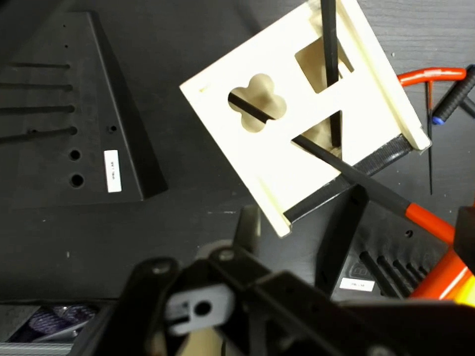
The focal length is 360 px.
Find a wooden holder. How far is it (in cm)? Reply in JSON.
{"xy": [266, 160], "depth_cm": 28.2}
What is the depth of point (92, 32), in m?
0.36
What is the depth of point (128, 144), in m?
0.36
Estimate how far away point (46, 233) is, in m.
0.42
